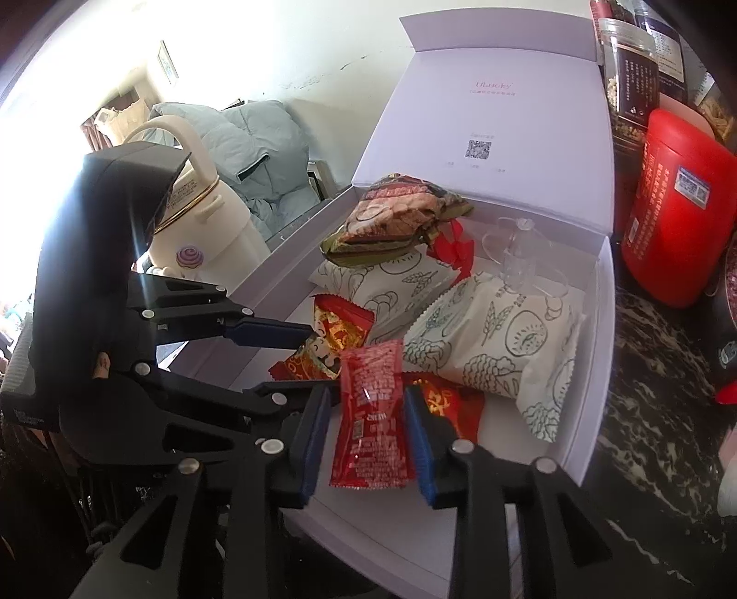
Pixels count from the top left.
The point at (542, 292) appears at a camera distance of 181 millimetres.
The depth of the point at (511, 274) is 194 millimetres.
Depth comparison of the point at (458, 328) and the point at (164, 447): the farther is the point at (458, 328).
